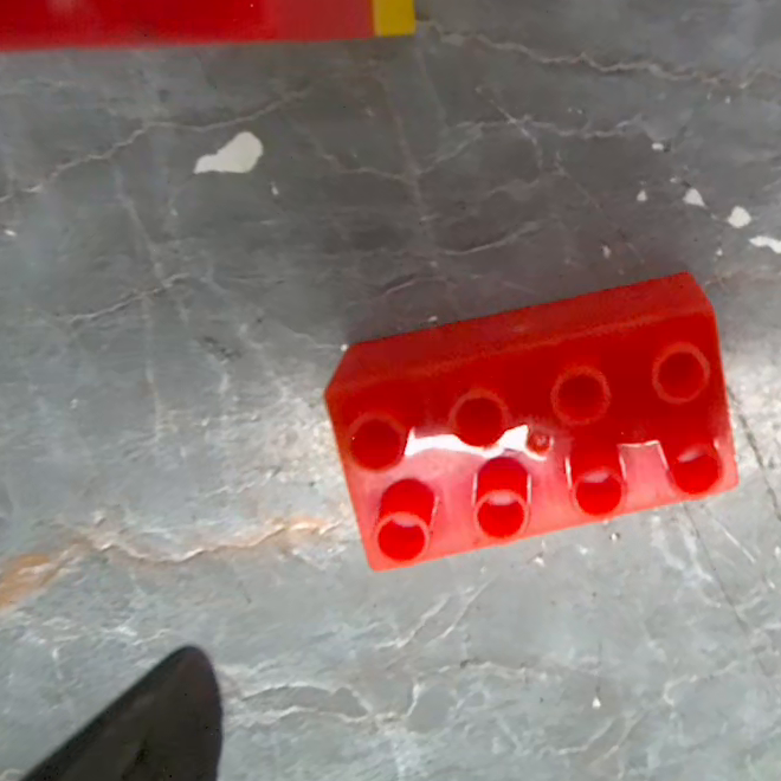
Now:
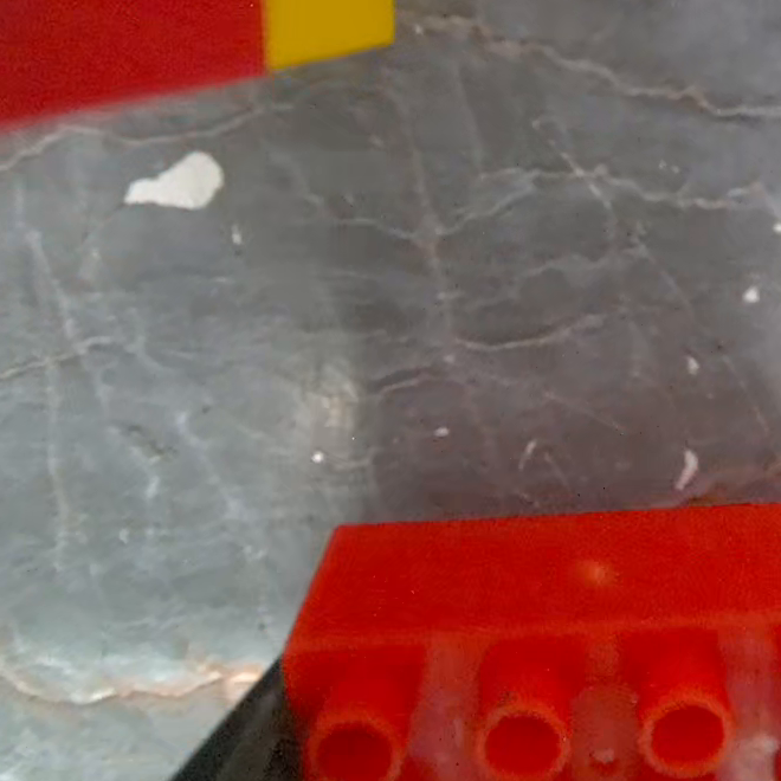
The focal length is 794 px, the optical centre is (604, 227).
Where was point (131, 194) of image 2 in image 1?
[198, 166]
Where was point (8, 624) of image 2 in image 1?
[120, 503]
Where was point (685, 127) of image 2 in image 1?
[582, 81]
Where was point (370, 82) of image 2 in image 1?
[362, 71]
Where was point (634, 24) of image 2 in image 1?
[540, 14]
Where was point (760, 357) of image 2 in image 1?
[653, 241]
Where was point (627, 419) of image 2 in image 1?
[564, 296]
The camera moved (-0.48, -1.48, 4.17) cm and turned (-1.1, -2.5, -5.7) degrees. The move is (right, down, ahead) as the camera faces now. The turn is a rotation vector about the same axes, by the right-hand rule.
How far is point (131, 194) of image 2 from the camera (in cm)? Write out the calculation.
Same point in image 1: (198, 166)
Lens distortion: small
With the camera's turn undone = (198, 166) rotated by (1.1, 2.5, 5.7) degrees = (249, 114)
Parallax in x = 249 − 131 = 118 px
Pixels from centre = 249 − 604 = -355 px
Depth = (focal length × move right − pixels from centre × move ahead) ÷ parallax = (794 × (-0.48) − (-355) × 4.17) ÷ 118 = (-381.12 − (-1480.35)) ÷ 118 = 1099.23 ÷ 118 = 9.3 cm
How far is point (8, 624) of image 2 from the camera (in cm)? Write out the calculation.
Same point in image 1: (120, 503)
Lens distortion: small, but non-square pixels can throw off triangulation
Depth ≈ 10.7 cm
